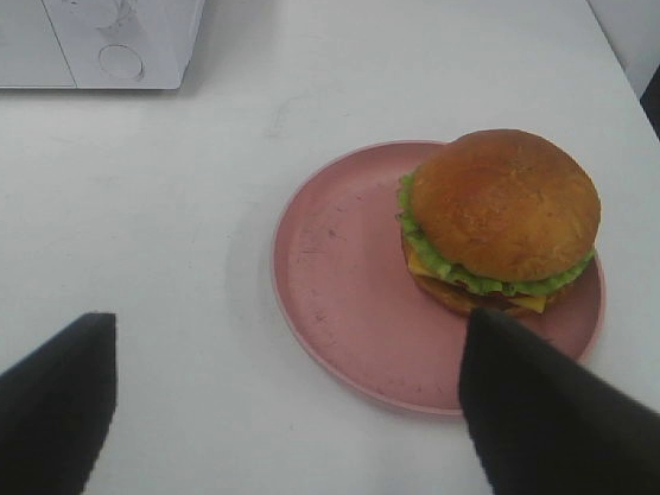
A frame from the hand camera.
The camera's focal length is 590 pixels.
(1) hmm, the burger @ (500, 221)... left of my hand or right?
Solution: right
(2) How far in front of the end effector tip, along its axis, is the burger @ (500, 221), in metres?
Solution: about 0.194 metres
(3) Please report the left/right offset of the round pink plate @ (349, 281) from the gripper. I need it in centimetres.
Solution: 4.6 centimetres to the right
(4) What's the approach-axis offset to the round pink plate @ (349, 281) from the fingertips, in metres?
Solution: about 0.253 metres
